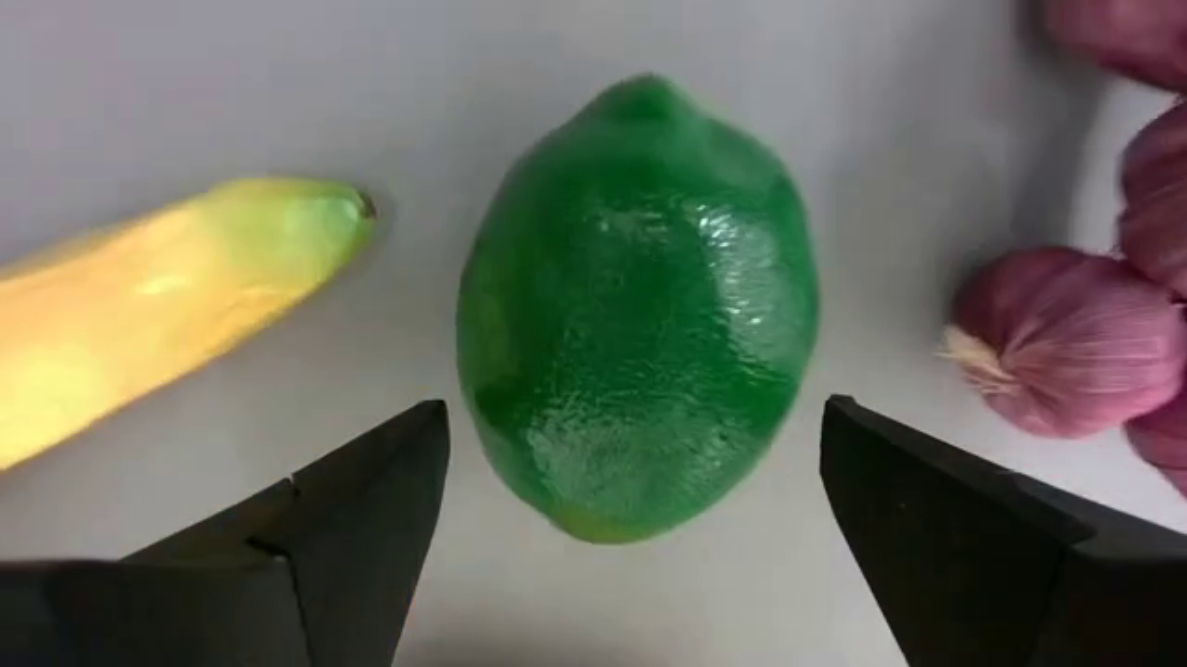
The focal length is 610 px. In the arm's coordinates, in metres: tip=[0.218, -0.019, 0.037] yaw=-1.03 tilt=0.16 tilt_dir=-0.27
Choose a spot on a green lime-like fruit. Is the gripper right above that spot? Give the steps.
Green lime-like fruit: pixel (637, 306)
Going straight down, the gripper lands at: (648, 432)
Error right in the picture ≈ -0.004 m
Error up in the picture ≈ 0.026 m
Picture right, in the arm's axes = (cos(yaw), sin(yaw)) = (cos(-1.03), sin(-1.03)) = (0.515, -0.857)
Picture up, in the arm's axes = (-sin(yaw), cos(yaw)) = (0.857, 0.515)
Move = error right · picture right + error up · picture up = -0.004 · (0.515, -0.857) + 0.026 · (0.857, 0.515) = (0.020, 0.017) m
Target = tip + move = (0.218, -0.019) + (0.020, 0.017) = (0.238, -0.002) m
Length of the move = √(0.020² + 0.017²) = 0.026 m
Lined up (within 0.02 m)? 0.026 ≥ 0.02, so no
